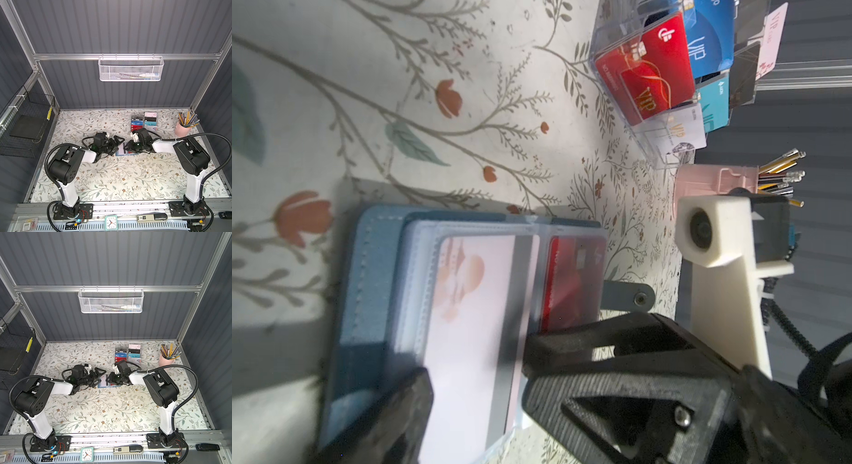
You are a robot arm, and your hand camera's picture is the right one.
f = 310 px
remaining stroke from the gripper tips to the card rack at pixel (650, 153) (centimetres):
26.6
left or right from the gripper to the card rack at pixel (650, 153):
right
